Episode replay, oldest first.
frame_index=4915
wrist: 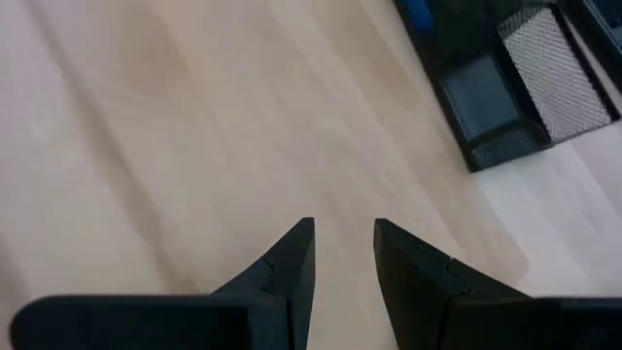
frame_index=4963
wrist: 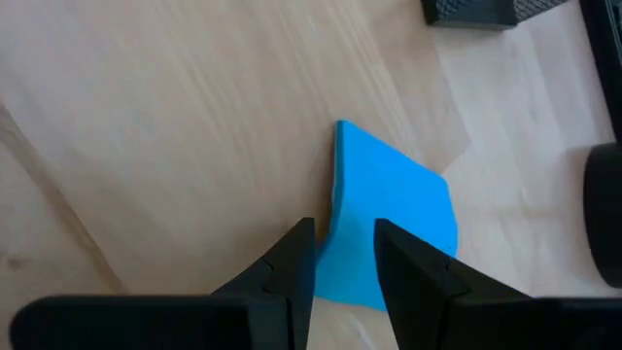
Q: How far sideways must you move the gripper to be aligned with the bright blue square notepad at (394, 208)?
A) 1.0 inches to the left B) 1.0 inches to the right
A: B
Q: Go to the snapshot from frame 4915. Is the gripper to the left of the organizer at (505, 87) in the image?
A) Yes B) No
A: A
